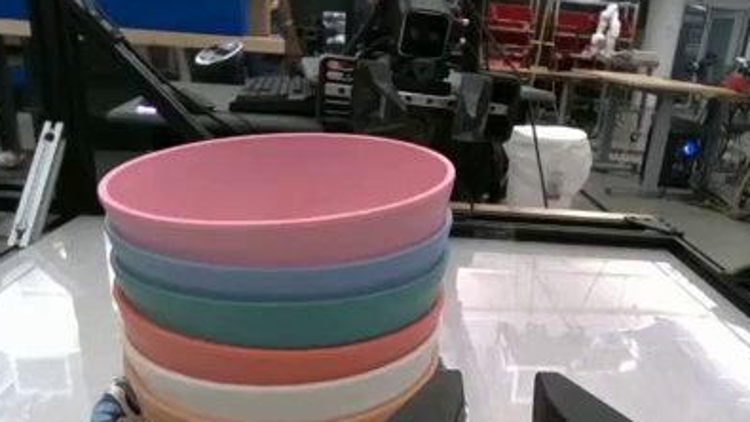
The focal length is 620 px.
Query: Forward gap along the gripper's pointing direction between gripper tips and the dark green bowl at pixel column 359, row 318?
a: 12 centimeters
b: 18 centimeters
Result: a: 12 centimeters
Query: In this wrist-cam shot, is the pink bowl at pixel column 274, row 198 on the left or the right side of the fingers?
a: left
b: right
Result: a: left
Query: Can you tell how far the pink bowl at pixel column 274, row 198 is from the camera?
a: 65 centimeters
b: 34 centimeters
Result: b: 34 centimeters
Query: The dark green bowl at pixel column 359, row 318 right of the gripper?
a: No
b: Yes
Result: a: No
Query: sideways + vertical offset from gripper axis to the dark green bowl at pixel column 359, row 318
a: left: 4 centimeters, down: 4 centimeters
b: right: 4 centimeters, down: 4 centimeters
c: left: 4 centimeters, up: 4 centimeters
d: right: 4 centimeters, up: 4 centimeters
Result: a: left: 4 centimeters, down: 4 centimeters
